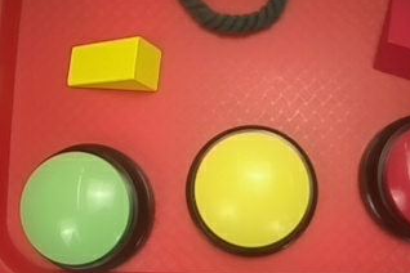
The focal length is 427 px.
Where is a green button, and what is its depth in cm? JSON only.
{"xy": [78, 211], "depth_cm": 25.6}
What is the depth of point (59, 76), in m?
0.302
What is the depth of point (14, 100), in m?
0.300
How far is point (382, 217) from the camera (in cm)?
28.6
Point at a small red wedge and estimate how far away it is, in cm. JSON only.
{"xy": [403, 32], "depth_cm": 28.7}
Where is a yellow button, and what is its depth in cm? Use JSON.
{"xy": [251, 190], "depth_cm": 26.0}
